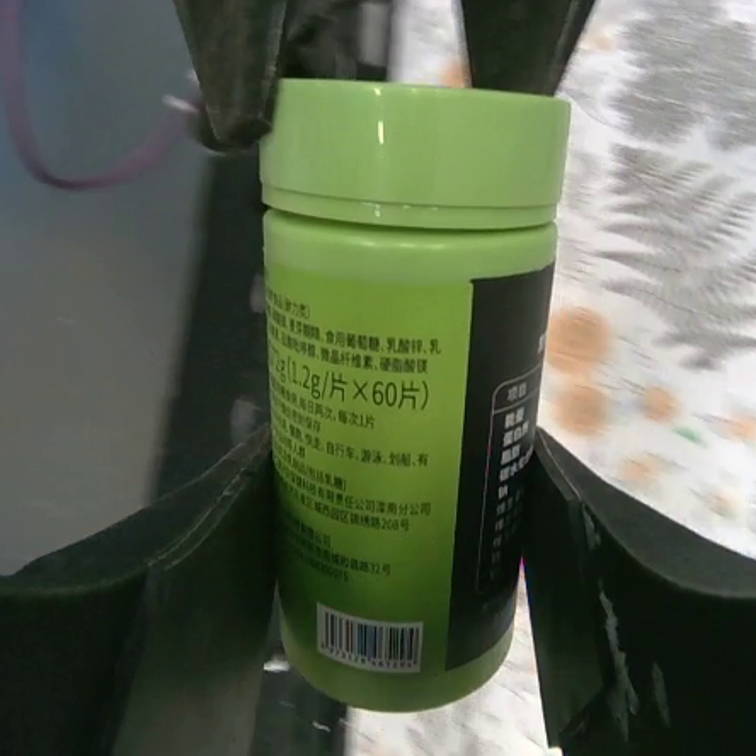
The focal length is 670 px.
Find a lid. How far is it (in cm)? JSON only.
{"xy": [351, 147], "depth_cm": 8.9}
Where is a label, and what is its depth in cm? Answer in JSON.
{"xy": [404, 385], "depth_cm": 9.9}
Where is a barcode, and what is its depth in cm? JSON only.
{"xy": [370, 646], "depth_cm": 11.5}
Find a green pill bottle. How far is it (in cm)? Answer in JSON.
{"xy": [412, 194], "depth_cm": 8.9}
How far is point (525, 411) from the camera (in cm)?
11.1
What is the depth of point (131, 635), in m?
0.07
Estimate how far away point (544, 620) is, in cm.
12.4
